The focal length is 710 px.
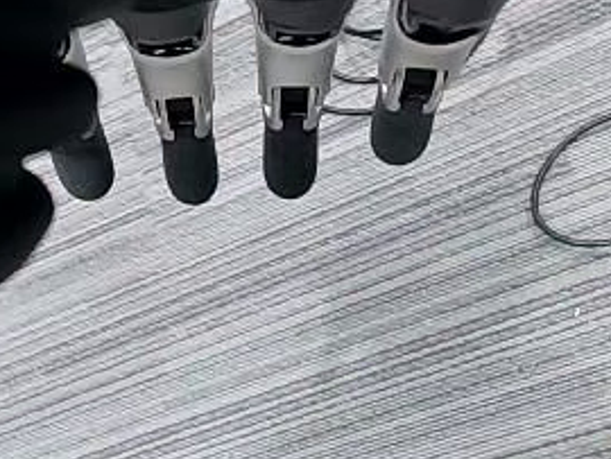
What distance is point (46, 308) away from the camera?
0.771 m

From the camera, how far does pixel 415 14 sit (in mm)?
134

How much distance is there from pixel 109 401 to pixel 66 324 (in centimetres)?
10.1

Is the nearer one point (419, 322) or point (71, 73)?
point (71, 73)

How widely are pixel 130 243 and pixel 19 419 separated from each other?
23.4 cm

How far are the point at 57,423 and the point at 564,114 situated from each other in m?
0.589

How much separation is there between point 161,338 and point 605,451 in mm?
411

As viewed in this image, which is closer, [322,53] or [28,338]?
[322,53]

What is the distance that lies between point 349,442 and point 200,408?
152 mm

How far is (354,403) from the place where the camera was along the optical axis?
65.3cm

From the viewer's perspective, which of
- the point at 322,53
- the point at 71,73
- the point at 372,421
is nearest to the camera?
the point at 71,73

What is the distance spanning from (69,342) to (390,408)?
353mm

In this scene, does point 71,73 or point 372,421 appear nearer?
point 71,73

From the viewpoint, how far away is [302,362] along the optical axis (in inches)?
26.50

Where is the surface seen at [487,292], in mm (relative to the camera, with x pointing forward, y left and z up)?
(646, -158, -57)

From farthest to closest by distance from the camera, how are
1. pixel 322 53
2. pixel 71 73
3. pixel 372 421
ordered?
pixel 372 421 → pixel 322 53 → pixel 71 73

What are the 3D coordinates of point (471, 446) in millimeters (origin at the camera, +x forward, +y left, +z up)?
(624, -140, -187)

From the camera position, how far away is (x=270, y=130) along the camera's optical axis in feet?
0.609

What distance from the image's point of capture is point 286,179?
0.205m

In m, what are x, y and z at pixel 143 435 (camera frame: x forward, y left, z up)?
(0.707, 0.165, -0.211)

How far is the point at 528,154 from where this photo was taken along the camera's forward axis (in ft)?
2.183

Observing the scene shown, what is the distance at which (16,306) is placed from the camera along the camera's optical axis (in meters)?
0.787

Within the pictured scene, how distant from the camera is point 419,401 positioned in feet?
2.099
